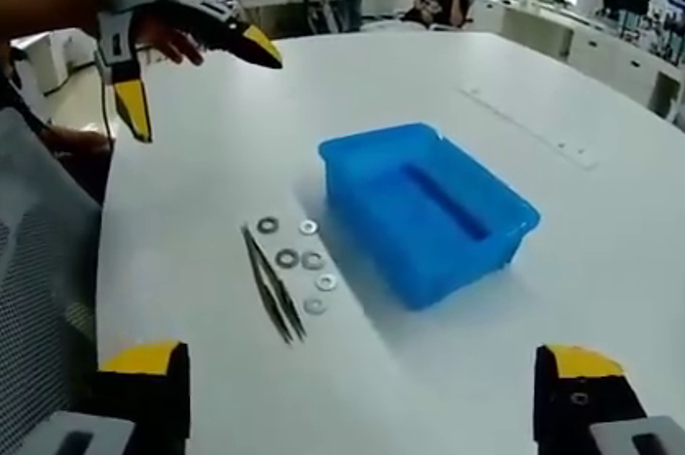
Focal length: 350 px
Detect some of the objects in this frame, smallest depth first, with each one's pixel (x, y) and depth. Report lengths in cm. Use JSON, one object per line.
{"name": "metal tweezers", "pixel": [279, 305], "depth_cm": 23.4}
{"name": "metal washer", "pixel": [312, 259], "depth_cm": 27.1}
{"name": "blue plastic bin", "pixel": [433, 220], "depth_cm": 31.3}
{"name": "white cabinet", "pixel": [635, 72], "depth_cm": 175.5}

